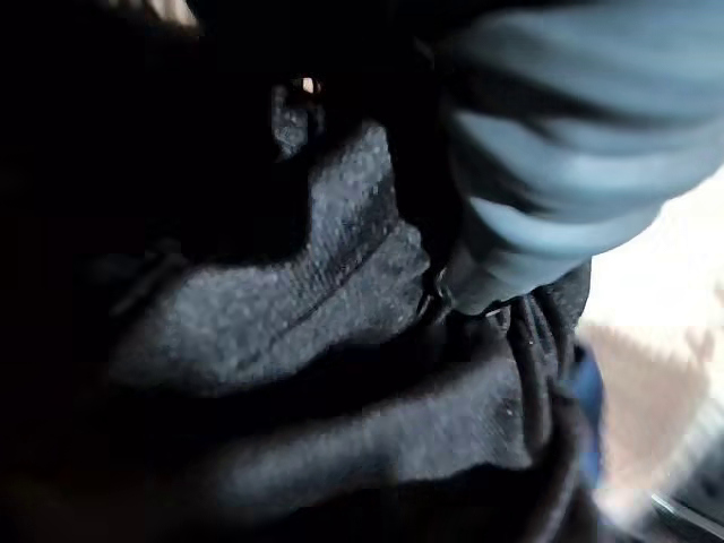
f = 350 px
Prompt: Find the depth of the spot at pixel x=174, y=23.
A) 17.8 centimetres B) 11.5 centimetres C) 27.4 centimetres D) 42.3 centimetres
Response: B) 11.5 centimetres

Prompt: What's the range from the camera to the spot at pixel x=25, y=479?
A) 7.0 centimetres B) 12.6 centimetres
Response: A) 7.0 centimetres

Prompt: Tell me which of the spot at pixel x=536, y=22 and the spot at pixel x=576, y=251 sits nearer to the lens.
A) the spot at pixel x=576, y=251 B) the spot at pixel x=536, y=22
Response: B) the spot at pixel x=536, y=22

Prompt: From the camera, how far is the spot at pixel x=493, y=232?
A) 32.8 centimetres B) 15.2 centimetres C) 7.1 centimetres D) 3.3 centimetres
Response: C) 7.1 centimetres

